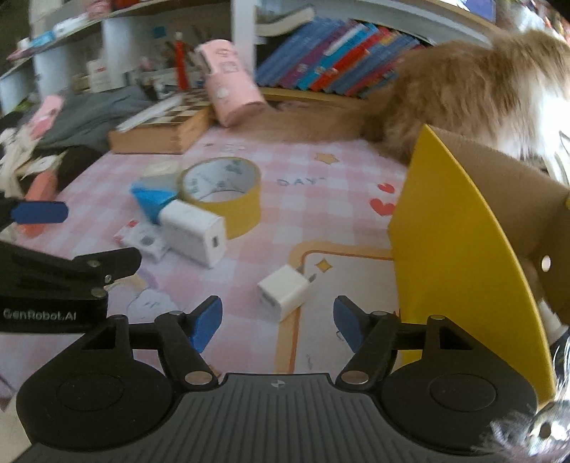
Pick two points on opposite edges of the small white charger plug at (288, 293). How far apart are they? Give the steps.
Actual size: about 3.1 cm
Edge pixels: (272, 273), (299, 306)
Size in pixels = sqrt((299 - 272)^2 + (306 - 273)^2) = 43 px
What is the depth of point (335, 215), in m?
0.276
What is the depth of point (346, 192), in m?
0.310
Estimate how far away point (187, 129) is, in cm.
37.3
